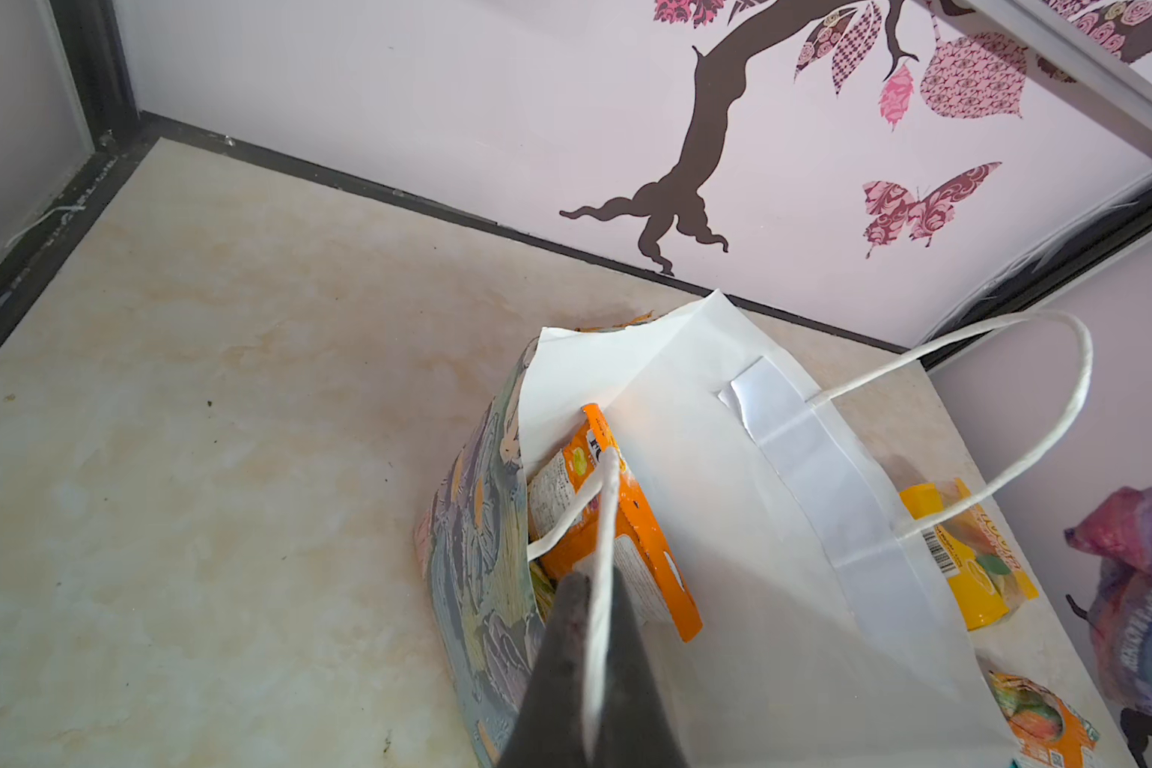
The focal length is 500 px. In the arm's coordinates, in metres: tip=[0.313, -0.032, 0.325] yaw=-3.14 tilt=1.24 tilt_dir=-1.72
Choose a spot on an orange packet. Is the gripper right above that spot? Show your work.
Orange packet: at (645, 561)
Spot straight below the gripper: (382, 749)
Offset right in the image ≈ 0.116 m
Offset up in the image ≈ 0.075 m
Image right, in the arm's axes = (cos(yaw), sin(yaw)) = (cos(-3.14), sin(-3.14)) = (-1.000, -0.002)
Image up, in the arm's axes = (-sin(yaw), cos(yaw)) = (0.002, -1.000)
Move = offset right × image right + offset up × image up = 0.116 × (-1.000, -0.002) + 0.075 × (0.002, -1.000) = (-0.116, -0.075) m
New position = tip + move = (0.313, -0.032) + (-0.116, -0.075) = (0.197, -0.107) m
Length of the move = √((-0.116)² + (-0.075)²) = 0.138 m
Lined up (within 0.02 m)? 0.138 ≥ 0.02, so no
